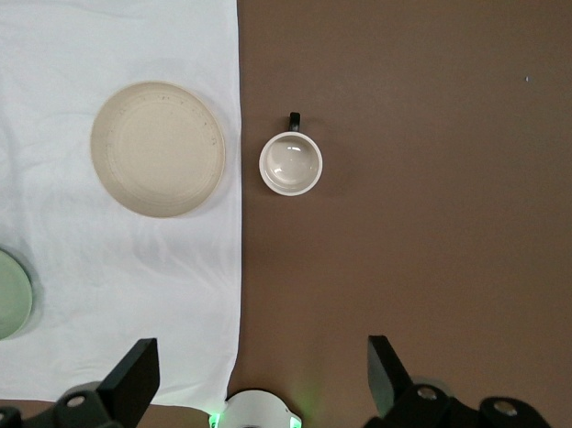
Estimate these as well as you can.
Operator: In terms of depth, which comes first from the camera: the spot at <431, 265> or the spot at <152, 345>?
Robot: The spot at <152, 345>
Operator: Does the spot at <85, 323> fall at a range of less than 100 centimetres from the camera?
Robot: Yes
Operator: Give me the range from the camera to the spot at <123, 105>. Give it in cm. No need to be exact.
Robot: 58 centimetres
Operator: What's the depth of the spot at <238, 42> in this frame, in cm? No need to be exact.
Robot: 58 centimetres
Operator: For this image, determine the depth of the spot at <102, 73>. Give it in cm. No need to be exact.
Robot: 58 centimetres
Operator: Estimate the camera's range to the spot at <239, 163>. Give it in cm. No need to be exact.
Robot: 61 centimetres
